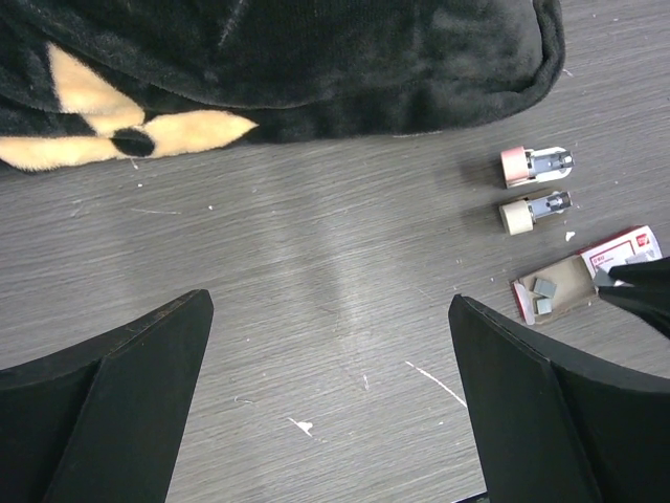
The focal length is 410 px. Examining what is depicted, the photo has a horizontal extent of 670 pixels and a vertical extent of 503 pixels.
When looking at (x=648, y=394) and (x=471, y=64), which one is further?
(x=471, y=64)

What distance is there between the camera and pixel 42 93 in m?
0.221

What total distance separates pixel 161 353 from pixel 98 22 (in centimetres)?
17.2

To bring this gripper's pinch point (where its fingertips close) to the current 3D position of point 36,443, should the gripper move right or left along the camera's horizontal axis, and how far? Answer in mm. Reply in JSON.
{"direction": "left", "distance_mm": 43}

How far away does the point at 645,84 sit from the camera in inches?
14.72

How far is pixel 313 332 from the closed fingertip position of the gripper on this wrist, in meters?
0.187

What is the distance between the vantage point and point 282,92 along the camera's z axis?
259mm

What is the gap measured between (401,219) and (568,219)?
153 millimetres

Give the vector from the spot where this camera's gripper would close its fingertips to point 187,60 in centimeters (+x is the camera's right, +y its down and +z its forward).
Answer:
(-7.7, -12.1, 7.0)

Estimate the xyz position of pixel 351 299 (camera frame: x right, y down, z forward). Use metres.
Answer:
(0.013, 0.037, 0.334)

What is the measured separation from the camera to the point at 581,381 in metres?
0.072

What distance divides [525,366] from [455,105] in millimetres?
247

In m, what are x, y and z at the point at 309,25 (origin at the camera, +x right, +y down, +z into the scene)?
(-0.014, -0.121, 0.218)

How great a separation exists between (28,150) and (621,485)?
0.323m

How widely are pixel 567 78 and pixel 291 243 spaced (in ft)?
0.944

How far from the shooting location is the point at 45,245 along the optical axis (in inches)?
12.03

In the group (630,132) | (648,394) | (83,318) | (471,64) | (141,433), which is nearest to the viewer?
(648,394)

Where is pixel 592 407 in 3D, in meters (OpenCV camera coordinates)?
(0.043, 0.026, 0.068)

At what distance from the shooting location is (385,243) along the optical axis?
1.112 ft

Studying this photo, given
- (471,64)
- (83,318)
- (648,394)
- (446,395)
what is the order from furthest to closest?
1. (446,395)
2. (83,318)
3. (471,64)
4. (648,394)

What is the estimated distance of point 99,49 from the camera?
19.9cm

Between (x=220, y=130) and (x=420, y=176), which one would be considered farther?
(x=420, y=176)

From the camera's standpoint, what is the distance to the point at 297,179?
0.331 m

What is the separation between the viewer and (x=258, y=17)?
0.676 ft

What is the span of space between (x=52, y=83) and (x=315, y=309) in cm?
22.3

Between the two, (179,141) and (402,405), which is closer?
(179,141)

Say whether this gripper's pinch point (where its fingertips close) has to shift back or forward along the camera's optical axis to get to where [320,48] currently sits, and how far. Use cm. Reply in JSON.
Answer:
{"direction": "forward", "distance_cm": 8.4}
